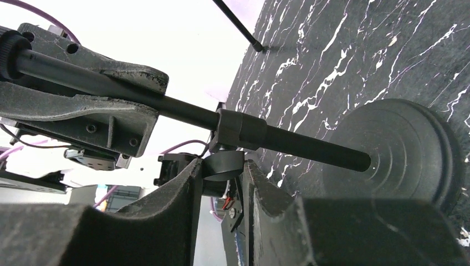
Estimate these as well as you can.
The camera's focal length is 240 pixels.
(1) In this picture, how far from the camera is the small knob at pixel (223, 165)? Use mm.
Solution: 135
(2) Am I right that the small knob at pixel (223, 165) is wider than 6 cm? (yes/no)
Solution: no
